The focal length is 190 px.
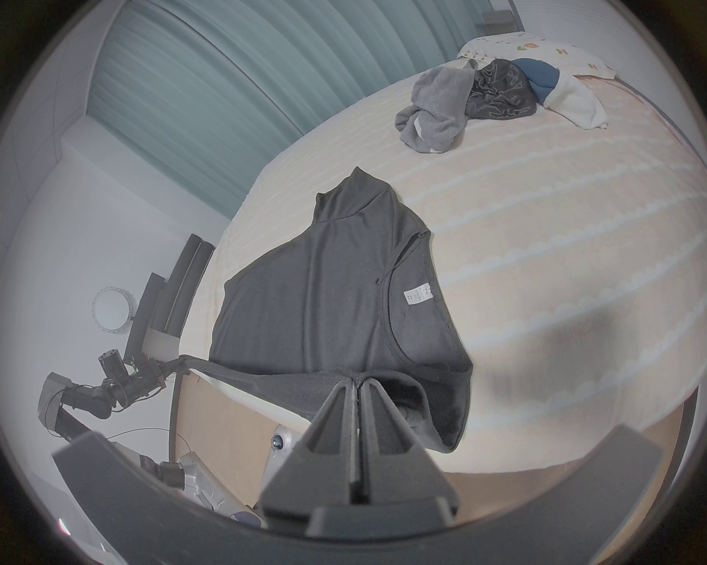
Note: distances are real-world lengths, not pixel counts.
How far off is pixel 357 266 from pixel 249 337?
0.294 meters

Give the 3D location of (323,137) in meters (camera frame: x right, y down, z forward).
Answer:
(-0.146, -0.702, 0.779)

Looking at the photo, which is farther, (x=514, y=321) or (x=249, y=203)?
(x=249, y=203)

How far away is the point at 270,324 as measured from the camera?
35.7 centimetres

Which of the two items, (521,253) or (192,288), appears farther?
(192,288)

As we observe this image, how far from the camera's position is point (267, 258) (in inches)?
18.41

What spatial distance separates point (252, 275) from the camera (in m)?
0.486

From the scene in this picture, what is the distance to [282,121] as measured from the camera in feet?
3.888

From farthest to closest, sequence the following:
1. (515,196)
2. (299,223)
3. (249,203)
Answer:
(249,203), (299,223), (515,196)

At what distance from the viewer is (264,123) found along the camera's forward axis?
119.4 cm

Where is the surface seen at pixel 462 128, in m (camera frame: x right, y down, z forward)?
(0.231, -0.325, 0.299)

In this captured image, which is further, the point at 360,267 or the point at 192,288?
the point at 192,288

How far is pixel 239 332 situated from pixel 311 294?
252 millimetres

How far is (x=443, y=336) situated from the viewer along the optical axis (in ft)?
0.619

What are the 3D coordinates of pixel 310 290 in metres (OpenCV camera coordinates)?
(-0.073, 0.013, 0.319)

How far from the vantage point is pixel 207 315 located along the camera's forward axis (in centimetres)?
61.2

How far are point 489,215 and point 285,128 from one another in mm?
1731

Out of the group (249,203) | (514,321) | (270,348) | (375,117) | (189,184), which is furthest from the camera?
(189,184)

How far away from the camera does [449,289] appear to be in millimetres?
206

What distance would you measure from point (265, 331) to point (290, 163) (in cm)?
89.3

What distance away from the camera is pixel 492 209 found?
210mm

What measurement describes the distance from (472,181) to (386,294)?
0.221 meters

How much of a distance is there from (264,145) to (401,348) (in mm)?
1942
